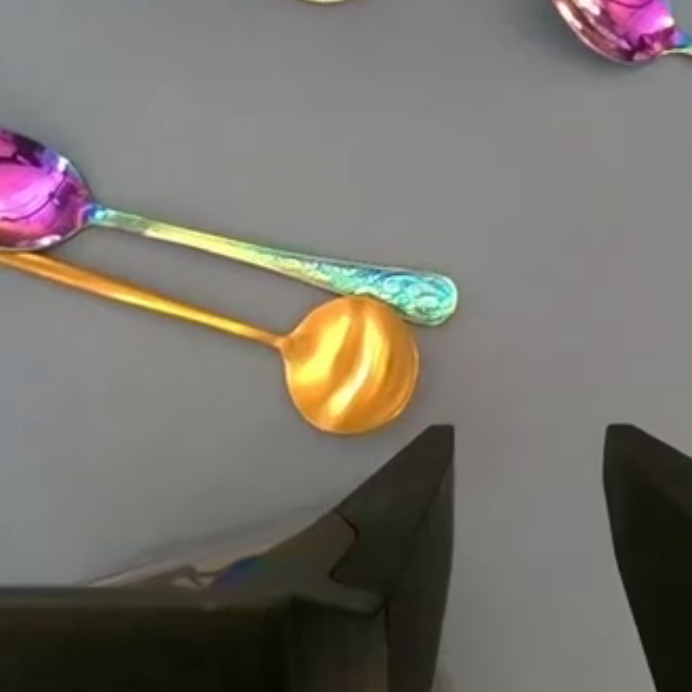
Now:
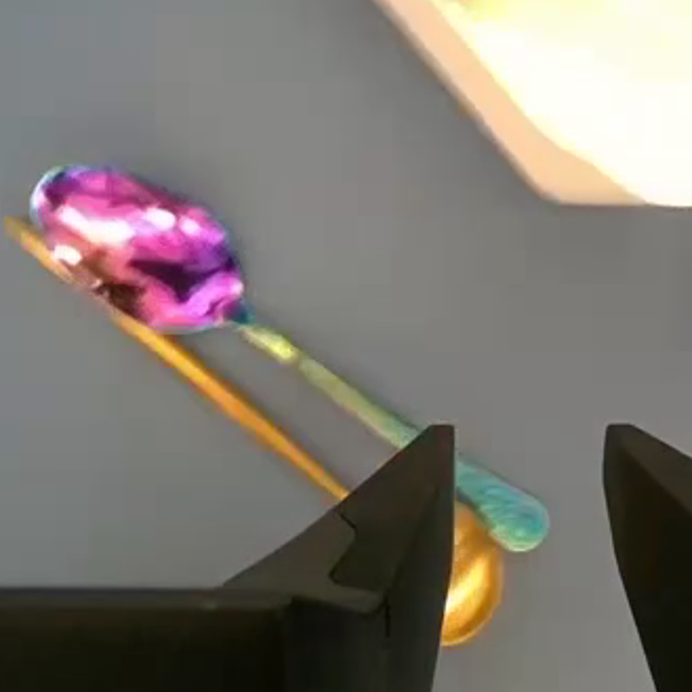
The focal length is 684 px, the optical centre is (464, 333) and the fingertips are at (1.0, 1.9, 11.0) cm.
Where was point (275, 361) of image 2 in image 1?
[144, 239]
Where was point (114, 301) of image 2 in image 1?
out of view
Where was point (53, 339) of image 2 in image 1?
out of view
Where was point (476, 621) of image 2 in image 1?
[393, 392]
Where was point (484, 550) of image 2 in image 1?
[394, 328]
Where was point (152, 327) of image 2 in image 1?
[17, 248]
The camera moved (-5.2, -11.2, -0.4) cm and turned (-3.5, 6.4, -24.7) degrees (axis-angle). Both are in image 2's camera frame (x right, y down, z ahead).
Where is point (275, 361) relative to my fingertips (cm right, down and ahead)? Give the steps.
In image 1: (144, 239)
Lens distortion: small
Without the rotation = (144, 239) rotated by (3.5, -6.4, 24.7) degrees = (126, 38)
Parallax in y = 38 - 361 = -323 px
Pixels from centre = 38 - 333 = -295 px
Depth = (focal length * move down - pixels from centre * move ahead) / parallax = (684 * (-11.2) - (-295) * (-0.4)) / (-323) = (-7660.8 - 118) / (-323) = -7778.8 / (-323) = 24.1 cm
Right of the camera = (x - centre x) * depth / focal length = (275 - 464) * 24.1 / 684 = -6.7 cm
Down from the camera = (y - centre y) * depth / focal length = (361 - 333) * 24.1 / 684 = 1.0 cm
Offset = (right, down, depth) - fingertips = (-6.7, 1.0, 24.1) - (1.0, 1.9, 11.0) = (-7.7, -0.9, 13.1) cm
Between the fingers? no
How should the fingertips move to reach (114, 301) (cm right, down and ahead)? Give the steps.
In image 1: out of view, so can't triangulate
Depth ~ 20.6 cm
Right of the camera = (x - centre x) * depth / focal length = (114 - 464) * 20.6 / 684 = -10.5 cm
Down from the camera = (y - centre y) * depth / focal length = (301 - 333) * 20.6 / 684 = -1.0 cm
Offset = (right, down, depth) - fingertips = (-10.5, -1.0, 20.6) - (1.0, 1.9, 11.0) = (-11.5, -2.9, 9.6) cm
Between the fingers? no
